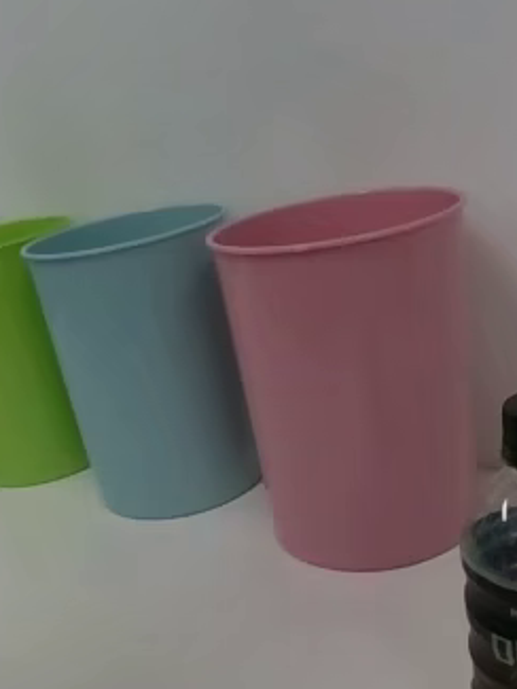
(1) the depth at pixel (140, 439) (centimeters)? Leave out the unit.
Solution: 63.2
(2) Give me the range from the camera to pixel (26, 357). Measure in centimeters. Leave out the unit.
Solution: 72.3
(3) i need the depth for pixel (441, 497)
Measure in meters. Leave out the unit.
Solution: 0.533
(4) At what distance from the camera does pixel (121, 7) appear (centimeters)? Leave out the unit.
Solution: 70.9
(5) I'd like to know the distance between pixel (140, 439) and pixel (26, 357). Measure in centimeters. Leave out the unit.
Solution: 15.7
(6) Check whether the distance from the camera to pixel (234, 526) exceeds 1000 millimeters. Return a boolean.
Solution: False
